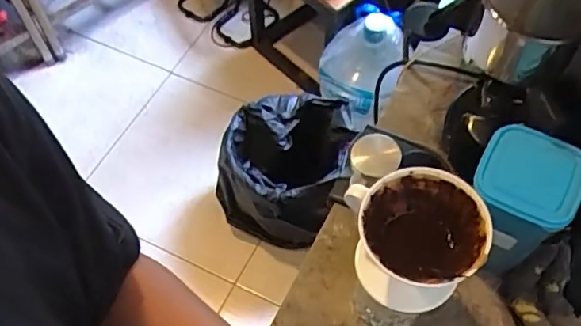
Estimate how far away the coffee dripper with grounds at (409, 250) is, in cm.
53.3
